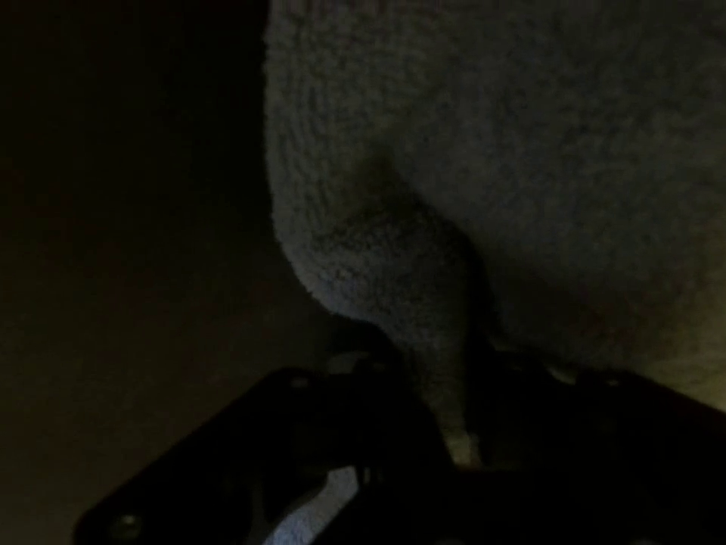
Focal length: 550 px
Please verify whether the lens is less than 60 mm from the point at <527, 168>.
Nope

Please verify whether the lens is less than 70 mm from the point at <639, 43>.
Nope

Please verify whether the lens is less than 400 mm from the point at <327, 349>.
Yep

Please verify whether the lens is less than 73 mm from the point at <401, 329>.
Nope

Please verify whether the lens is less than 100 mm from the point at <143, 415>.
Nope

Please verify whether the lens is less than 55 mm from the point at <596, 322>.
Nope

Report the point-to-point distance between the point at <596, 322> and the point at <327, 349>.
Close to 88 mm.

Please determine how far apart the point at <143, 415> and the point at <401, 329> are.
roughly 87 mm

